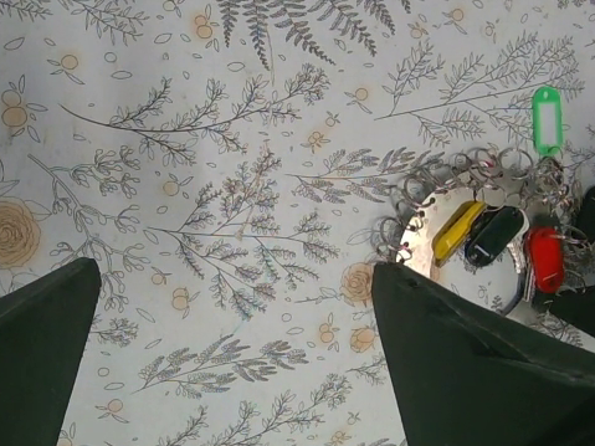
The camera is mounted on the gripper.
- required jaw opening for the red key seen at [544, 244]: 24 mm.
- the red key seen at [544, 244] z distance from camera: 337 mm.
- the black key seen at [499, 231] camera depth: 331 mm.
